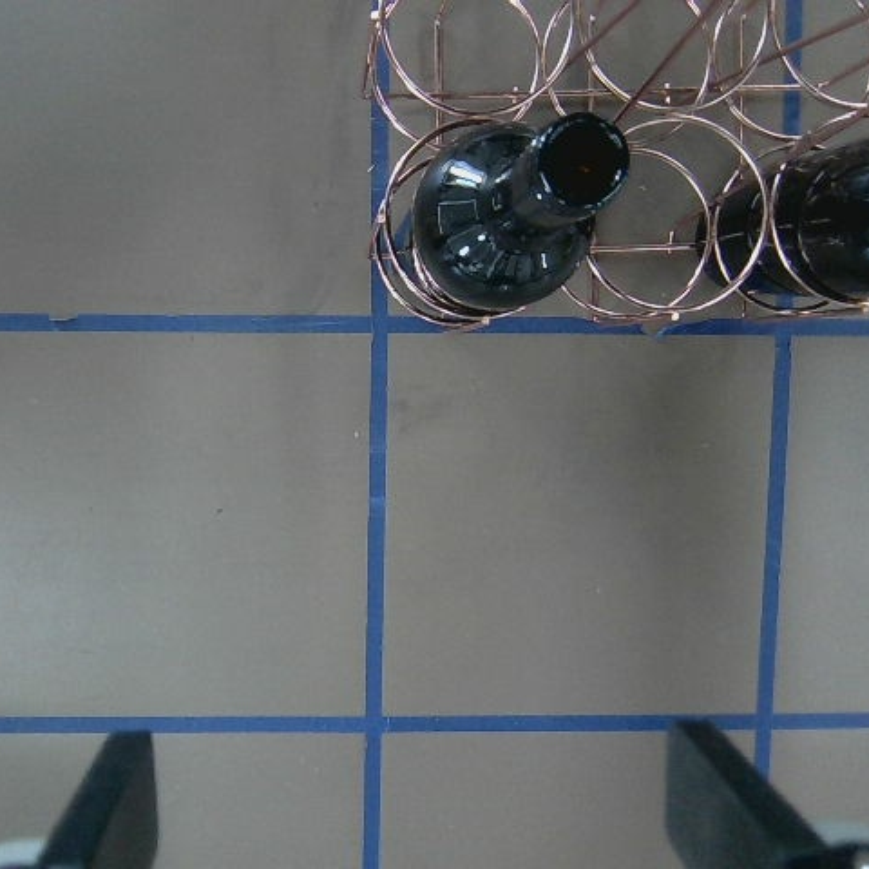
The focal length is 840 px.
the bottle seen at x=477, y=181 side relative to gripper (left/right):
Right.
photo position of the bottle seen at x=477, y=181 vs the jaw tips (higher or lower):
Higher.
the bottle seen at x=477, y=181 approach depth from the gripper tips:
159 mm.
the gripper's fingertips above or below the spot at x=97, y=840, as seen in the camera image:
Above.
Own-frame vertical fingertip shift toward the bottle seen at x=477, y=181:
Up.
